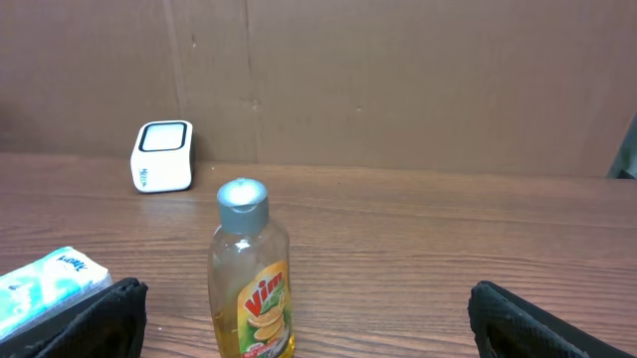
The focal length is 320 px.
The distance from the camera to the scanner at [162, 157] exceeds that to the yellow Vim bottle at [249, 283] by 31 cm.
A straight line from point [460, 43] to the scanner at [162, 157] would be 51 cm long.
The z-distance from the camera to the cardboard wall at [399, 81] is 56 cm.
The nearer to the camera, of point [634, 103] and point [528, 333], is point [528, 333].
